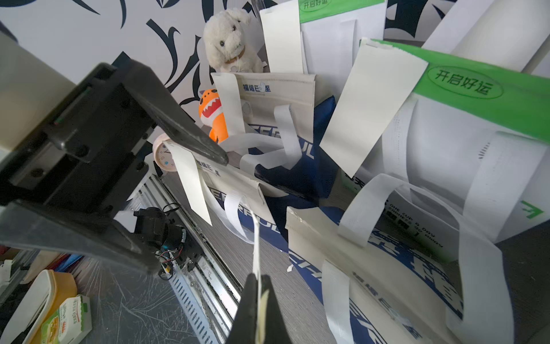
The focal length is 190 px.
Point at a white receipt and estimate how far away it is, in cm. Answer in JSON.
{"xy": [386, 73], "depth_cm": 19.3}
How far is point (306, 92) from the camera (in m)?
0.246
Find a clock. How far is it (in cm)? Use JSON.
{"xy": [161, 153], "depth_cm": 60.5}
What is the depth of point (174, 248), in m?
0.518
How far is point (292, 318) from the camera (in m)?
0.364
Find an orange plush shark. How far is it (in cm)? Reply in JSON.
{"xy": [210, 111], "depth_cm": 60.6}
